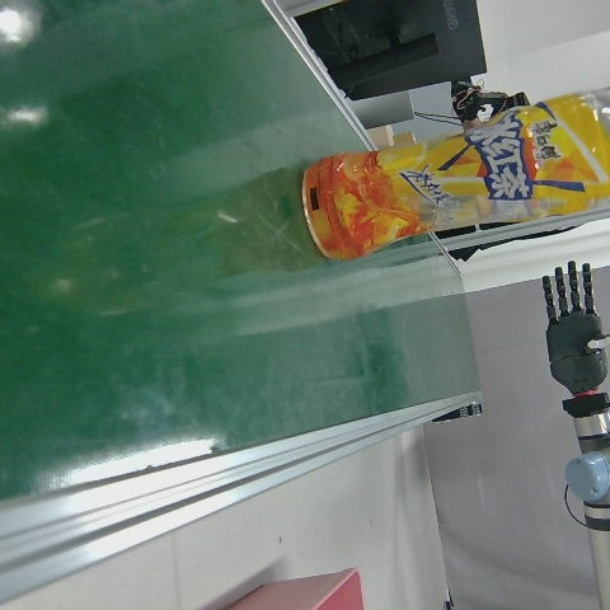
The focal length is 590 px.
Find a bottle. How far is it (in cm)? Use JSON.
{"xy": [563, 155], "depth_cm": 32.3}
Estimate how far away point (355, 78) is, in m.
1.076
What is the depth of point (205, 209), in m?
0.228
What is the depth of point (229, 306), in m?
0.233
